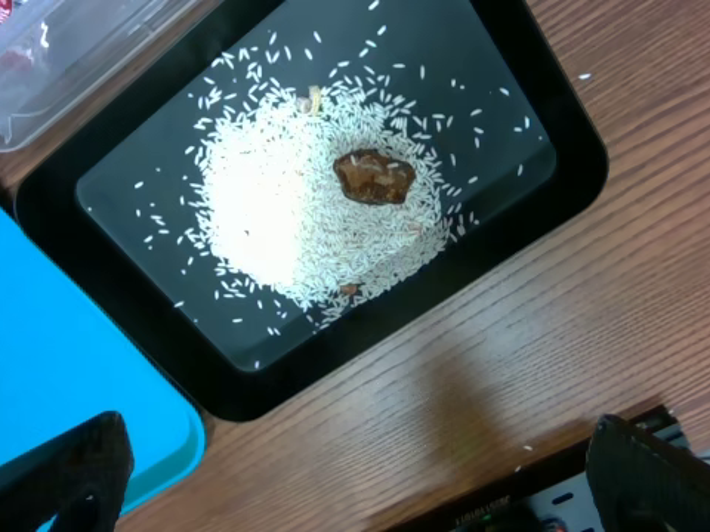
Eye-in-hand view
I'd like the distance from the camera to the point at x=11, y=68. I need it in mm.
Around 204mm.
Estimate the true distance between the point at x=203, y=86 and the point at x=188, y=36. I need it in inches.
Around 1.4in.
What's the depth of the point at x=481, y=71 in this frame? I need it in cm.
Around 26.4cm.
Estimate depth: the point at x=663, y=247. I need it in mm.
Around 304mm.
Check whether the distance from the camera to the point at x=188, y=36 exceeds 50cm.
No.
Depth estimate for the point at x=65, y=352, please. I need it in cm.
Around 32.5cm.
